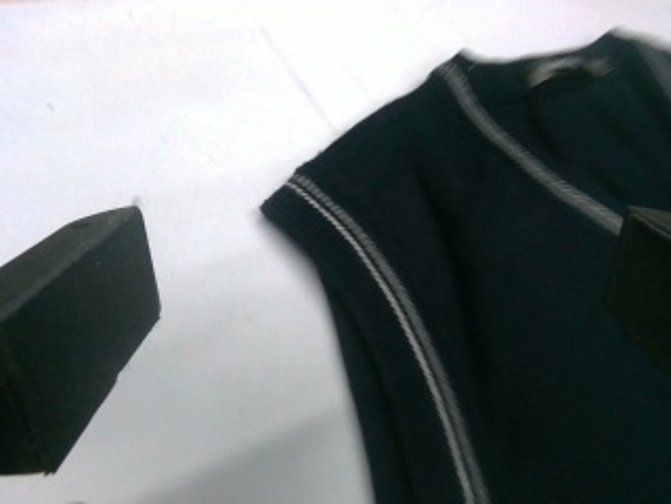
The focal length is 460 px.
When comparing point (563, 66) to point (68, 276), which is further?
point (563, 66)

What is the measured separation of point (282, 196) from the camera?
0.603 feet

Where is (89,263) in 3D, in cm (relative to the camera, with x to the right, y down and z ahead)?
(-3.8, 0.2, 7.2)

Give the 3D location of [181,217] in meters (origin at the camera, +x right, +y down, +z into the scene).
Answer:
(-0.058, -0.013, 0.174)

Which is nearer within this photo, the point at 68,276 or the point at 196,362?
the point at 68,276

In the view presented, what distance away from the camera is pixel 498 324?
164 mm

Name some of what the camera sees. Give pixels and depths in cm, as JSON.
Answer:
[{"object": "vest", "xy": [546, 316], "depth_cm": 16.7}]

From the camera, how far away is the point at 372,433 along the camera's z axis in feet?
0.46

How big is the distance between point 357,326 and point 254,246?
4.8cm

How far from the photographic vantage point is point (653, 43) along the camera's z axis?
0.969 ft

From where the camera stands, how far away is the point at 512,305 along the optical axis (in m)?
0.17

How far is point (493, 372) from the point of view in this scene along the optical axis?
155 millimetres

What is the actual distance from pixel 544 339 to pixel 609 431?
0.04m

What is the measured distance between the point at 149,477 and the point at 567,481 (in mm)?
126

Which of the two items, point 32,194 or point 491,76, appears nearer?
point 32,194

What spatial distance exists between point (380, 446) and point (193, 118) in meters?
0.15

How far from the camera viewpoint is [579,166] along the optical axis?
0.704 ft

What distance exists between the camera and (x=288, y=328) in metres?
0.15
